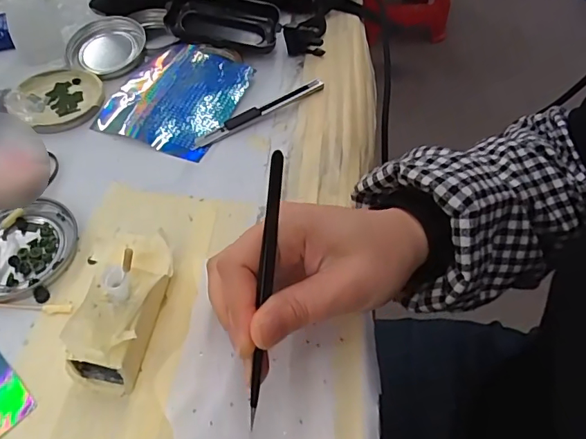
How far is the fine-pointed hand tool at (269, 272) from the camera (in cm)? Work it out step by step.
Edges: (280, 150), (250, 426)
Physical size parallel to the image plane ≈ 13.6 cm
Apparent size = √((280 - 250)² + (426 - 150)²) = 278 px
Focal length ≈ 480 px
Depth = focal length · physical size / apparent size = 480 · 13.6 / 278 = 23.5 cm
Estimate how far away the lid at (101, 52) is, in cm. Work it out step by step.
Edges: (65, 49), (145, 49)
Physical size parallel to the image plane ≈ 7.8 cm
Apparent size = 145 - 65 = 80 px
Depth = focal length · physical size / apparent size = 480 · 7.8 / 80 = 46.8 cm
